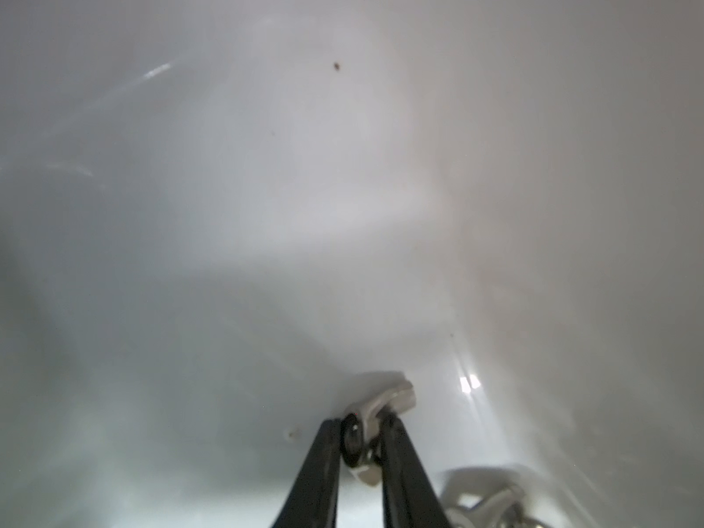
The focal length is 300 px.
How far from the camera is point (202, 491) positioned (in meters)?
0.10

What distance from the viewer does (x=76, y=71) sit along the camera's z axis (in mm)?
83

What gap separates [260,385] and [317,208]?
0.179ft

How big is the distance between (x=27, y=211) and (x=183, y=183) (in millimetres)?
46

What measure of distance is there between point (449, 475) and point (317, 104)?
113 millimetres

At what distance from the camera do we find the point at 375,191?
0.08m

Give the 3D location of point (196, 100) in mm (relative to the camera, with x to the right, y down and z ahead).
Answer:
(-41, -41, 81)

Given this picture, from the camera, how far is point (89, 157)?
86mm

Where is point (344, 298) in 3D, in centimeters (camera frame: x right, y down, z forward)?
(-0.2, 1.0, 8.8)

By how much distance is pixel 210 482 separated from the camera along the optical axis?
0.328ft

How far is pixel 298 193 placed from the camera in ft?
0.27

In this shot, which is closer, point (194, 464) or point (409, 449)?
point (409, 449)

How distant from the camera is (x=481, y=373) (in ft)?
0.29

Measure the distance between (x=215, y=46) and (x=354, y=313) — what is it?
0.252ft

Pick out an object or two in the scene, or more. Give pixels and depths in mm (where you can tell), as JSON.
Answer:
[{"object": "pale metal wing nut", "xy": [388, 400], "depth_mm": 91}, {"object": "box", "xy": [597, 228]}]

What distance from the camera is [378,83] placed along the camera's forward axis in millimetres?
78
